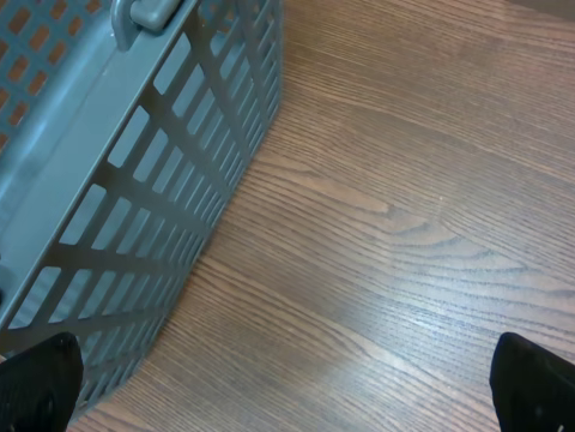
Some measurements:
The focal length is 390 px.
how far is the grey plastic basket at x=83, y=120 away from the gripper tips
Use centimetres. Reply in plain English.
=> Distance is 9.9 cm.
